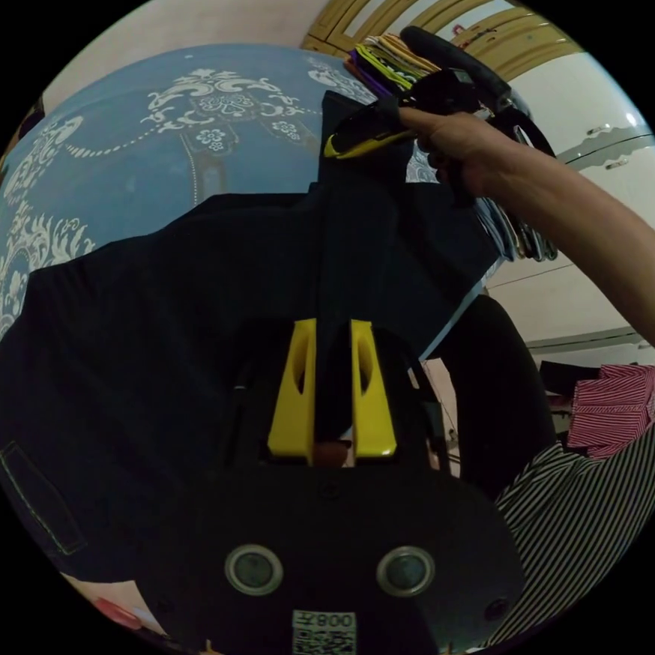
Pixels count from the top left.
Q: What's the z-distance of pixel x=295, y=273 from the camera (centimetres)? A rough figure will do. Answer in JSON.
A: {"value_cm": 21}
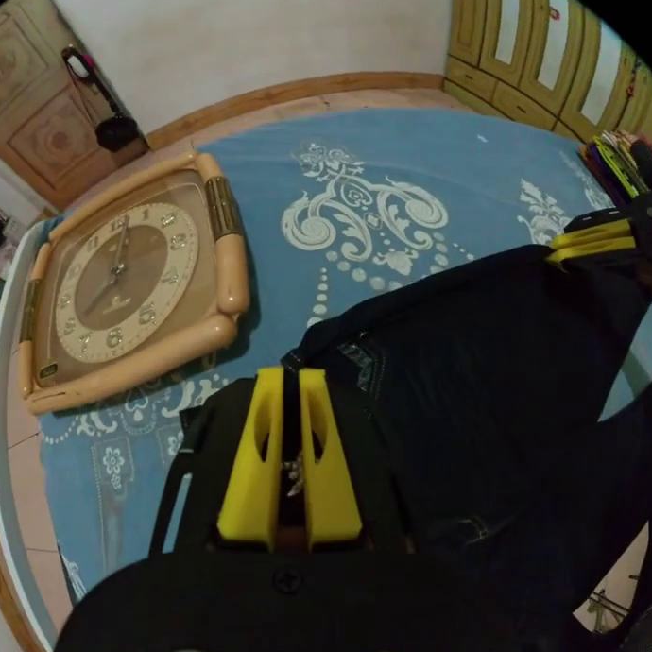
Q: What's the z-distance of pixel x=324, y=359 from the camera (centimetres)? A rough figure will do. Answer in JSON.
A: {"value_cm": 33}
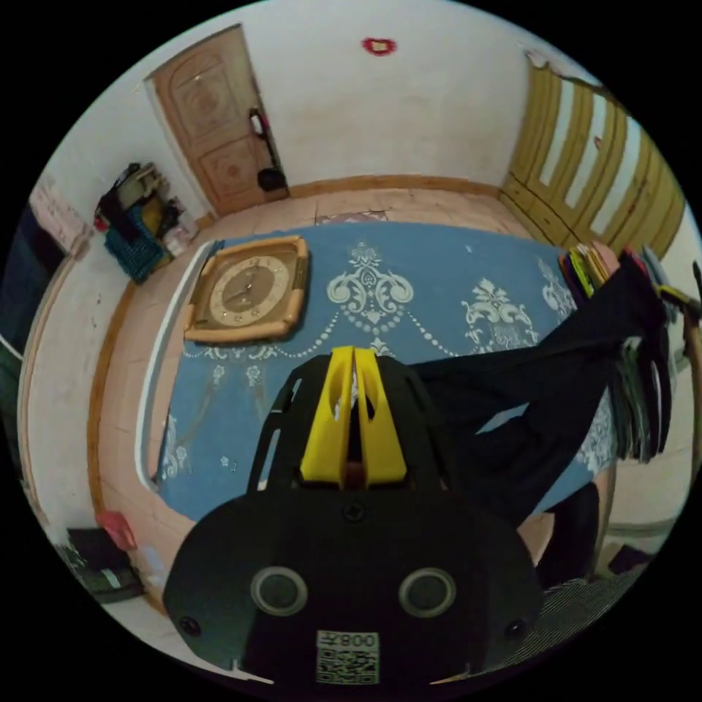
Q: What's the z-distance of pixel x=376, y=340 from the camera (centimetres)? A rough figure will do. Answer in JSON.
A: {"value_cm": 61}
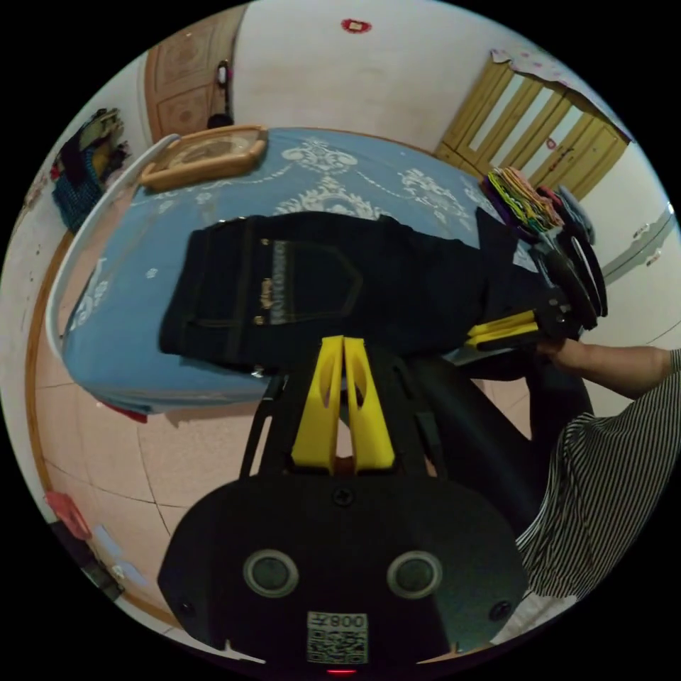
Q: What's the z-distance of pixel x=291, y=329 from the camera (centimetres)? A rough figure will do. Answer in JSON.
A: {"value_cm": 32}
